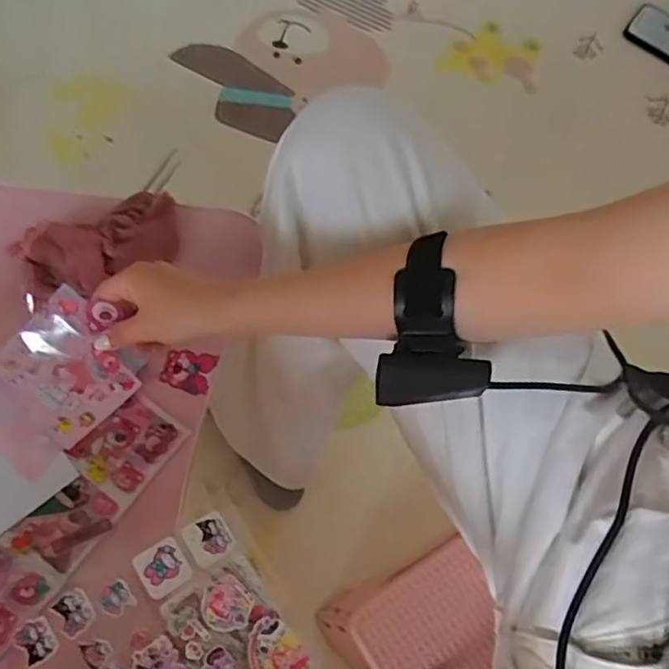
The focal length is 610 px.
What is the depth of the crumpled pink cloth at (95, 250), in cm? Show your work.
Edges: (11, 252), (174, 199)
True size: about 15.0 cm
Size in pixels = sqrt((174 - 11)^2 + (252 - 199)^2) = 171 px
Distance = focal length * true size / size in pixels = 610 * 15.0 / 171 = 53.5 cm
